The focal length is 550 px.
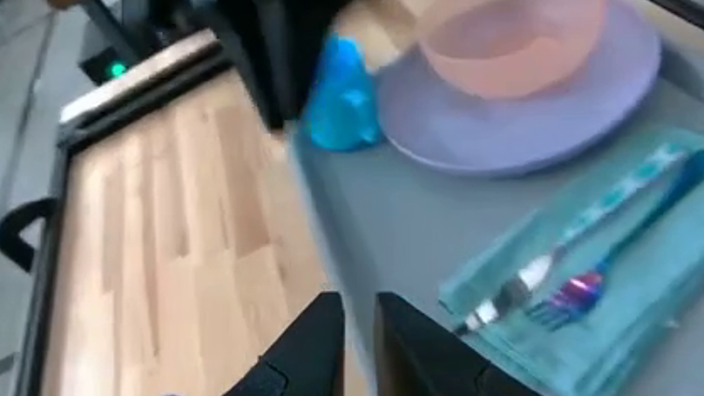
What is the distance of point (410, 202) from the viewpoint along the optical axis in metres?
0.509

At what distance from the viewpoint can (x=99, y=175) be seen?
76.7cm

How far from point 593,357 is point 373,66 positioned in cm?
43.7

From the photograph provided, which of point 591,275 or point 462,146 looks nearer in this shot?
point 591,275

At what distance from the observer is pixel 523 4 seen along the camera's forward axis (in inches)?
23.57

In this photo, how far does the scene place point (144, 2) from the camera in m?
0.290

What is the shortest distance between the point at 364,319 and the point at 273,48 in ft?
0.826

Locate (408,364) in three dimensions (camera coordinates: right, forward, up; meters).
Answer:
(0.009, 0.084, -0.026)

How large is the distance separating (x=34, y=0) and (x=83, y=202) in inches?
200.75

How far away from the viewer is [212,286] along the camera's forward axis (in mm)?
536

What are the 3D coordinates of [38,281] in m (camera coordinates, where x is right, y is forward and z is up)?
(-0.382, 0.634, -0.101)

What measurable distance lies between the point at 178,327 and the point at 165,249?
0.117 meters

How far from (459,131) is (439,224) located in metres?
0.108

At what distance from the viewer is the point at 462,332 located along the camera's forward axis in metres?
0.403

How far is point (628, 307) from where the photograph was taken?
0.367 meters

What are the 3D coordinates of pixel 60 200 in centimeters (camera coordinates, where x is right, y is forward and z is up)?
(-40.6, 73.4, -0.3)

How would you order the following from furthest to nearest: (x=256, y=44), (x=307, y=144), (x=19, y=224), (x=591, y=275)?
1. (x=19, y=224)
2. (x=307, y=144)
3. (x=591, y=275)
4. (x=256, y=44)

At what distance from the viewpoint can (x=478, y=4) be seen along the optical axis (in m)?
0.605

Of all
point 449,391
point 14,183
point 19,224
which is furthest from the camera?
point 14,183

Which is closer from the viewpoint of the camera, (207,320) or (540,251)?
(540,251)

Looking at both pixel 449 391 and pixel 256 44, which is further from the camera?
pixel 256 44

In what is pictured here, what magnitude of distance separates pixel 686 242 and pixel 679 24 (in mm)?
252

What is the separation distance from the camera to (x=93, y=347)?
540 millimetres
